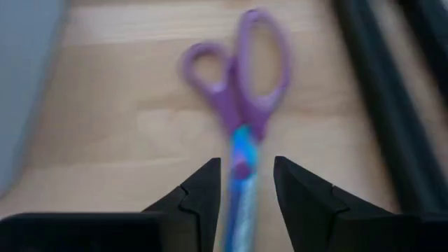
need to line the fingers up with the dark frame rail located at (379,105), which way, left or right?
right

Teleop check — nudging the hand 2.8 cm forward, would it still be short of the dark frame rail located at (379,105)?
yes

